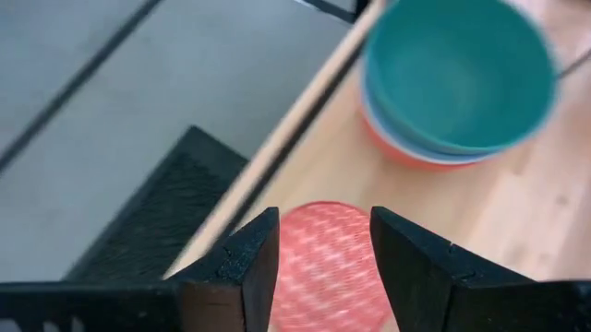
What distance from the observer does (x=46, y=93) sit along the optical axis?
1.287m

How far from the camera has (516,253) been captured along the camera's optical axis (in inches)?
13.62

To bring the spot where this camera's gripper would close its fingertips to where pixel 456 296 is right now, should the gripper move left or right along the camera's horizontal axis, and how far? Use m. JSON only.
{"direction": "right", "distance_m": 0.021}

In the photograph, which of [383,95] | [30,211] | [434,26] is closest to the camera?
[383,95]

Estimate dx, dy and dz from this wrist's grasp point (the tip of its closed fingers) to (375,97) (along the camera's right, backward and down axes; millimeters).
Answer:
(52, -130, -77)

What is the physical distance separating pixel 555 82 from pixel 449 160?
0.101 metres

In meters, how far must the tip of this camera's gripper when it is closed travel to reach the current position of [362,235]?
0.138

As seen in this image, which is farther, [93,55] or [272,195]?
[93,55]

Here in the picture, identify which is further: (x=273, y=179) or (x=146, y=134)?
(x=146, y=134)

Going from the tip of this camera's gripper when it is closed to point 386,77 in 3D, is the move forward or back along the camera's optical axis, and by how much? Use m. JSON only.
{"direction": "forward", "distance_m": 0.166}

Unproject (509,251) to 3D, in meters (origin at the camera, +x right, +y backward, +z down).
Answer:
(0.248, -0.347, 0.096)

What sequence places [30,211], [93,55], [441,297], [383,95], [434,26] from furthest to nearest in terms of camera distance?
[93,55], [30,211], [434,26], [383,95], [441,297]

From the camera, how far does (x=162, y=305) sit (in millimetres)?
35

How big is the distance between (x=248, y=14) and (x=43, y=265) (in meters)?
1.326

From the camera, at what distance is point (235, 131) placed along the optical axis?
1.222 m

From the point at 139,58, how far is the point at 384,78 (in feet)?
4.590

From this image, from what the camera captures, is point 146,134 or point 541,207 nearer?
point 541,207

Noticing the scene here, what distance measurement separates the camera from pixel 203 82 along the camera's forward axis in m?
1.299

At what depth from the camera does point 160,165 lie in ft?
2.203

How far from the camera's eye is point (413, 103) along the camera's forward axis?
0.283m

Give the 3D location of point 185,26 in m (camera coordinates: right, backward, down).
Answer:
(-0.534, -1.401, -0.675)

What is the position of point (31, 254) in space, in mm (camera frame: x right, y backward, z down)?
(-964, -1070, 308)

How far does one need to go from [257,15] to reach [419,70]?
1.333 meters

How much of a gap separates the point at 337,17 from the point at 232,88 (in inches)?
23.85

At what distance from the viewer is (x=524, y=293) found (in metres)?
0.042

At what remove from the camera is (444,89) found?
0.287 meters

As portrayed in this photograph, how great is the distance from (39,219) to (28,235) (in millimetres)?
63
